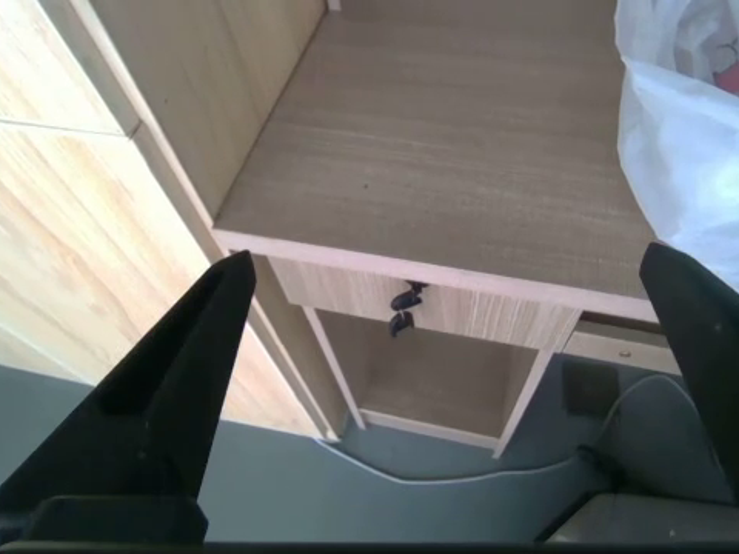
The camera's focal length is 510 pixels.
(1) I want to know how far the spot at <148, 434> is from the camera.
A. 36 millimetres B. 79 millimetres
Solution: B
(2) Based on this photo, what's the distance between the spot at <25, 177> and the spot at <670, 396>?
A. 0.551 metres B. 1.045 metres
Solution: B
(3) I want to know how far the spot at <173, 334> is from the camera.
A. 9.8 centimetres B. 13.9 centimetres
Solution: A
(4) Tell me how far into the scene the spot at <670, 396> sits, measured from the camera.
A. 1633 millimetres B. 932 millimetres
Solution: B
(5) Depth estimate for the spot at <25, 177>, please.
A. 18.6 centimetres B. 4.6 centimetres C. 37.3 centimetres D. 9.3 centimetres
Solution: C
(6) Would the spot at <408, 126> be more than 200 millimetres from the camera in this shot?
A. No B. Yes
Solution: B
